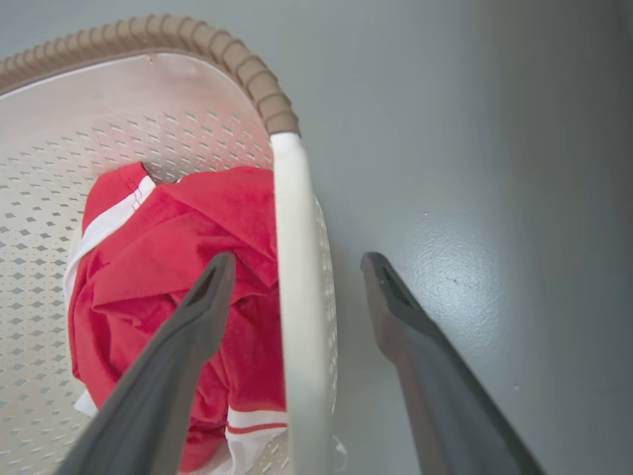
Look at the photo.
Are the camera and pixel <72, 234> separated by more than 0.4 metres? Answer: No.
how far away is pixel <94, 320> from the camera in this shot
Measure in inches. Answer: 6.5 inches or so.
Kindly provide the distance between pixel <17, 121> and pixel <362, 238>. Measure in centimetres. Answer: About 20.6 centimetres.
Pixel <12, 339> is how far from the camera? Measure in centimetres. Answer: Looks like 20.6 centimetres.
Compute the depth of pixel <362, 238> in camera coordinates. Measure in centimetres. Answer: That's 21.6 centimetres.
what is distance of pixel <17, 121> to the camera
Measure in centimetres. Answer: Roughly 15.0 centimetres.
